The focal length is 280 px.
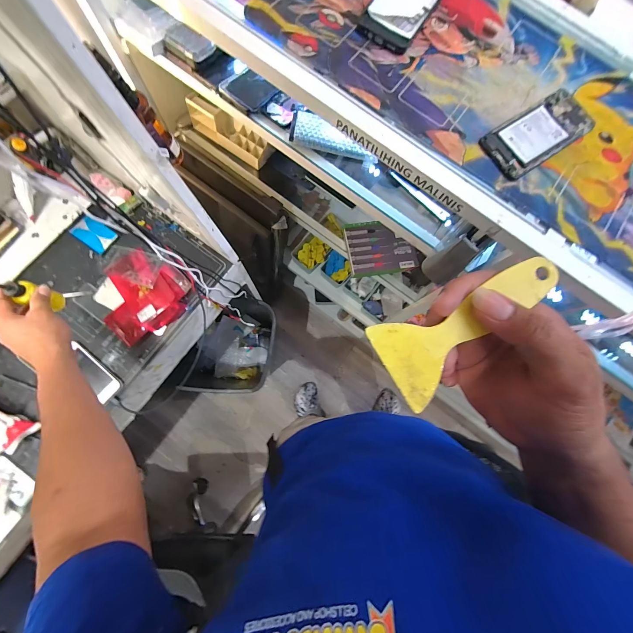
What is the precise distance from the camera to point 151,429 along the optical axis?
1250 mm

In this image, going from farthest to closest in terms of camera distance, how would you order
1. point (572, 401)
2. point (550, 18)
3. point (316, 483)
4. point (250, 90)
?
point (250, 90)
point (550, 18)
point (316, 483)
point (572, 401)

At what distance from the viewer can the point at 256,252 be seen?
0.876 m

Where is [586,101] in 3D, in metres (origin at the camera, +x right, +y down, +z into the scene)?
(0.370, -0.294, 0.384)

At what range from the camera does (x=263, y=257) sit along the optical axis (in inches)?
35.43

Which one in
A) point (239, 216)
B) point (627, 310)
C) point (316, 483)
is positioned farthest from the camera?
point (239, 216)

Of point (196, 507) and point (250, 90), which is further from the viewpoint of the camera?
point (196, 507)

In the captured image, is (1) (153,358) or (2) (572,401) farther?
(1) (153,358)

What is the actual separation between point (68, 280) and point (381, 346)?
702 millimetres

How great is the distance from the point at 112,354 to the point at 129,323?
0.069m

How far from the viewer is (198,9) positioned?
38.2 centimetres

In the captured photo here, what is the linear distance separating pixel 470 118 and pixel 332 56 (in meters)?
0.203

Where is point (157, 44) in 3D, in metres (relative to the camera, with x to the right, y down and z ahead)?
(-0.311, -0.533, 0.553)

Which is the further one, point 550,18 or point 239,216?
point 239,216

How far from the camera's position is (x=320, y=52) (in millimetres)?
377

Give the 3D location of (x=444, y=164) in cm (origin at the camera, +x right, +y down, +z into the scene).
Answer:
(16.4, -19.6, 36.3)

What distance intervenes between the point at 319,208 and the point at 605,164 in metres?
0.867

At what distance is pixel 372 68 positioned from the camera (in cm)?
37.8

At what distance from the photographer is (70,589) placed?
0.218 m

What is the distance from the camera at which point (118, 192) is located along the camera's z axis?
0.609 m

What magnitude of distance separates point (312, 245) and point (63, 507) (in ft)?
3.049

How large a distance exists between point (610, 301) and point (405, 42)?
0.431 m

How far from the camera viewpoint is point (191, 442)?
127.5 cm
